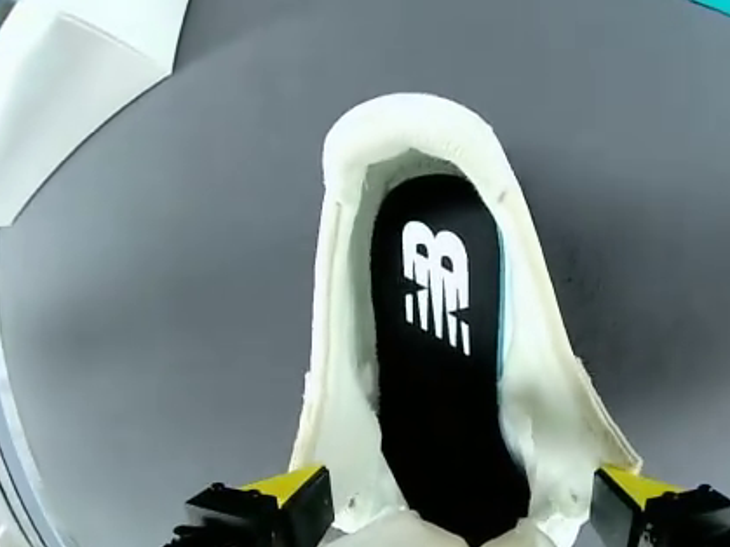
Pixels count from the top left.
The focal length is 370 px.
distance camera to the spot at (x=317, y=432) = 109 millimeters
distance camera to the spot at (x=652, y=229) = 163 millimeters
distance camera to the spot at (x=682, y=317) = 158 millimeters
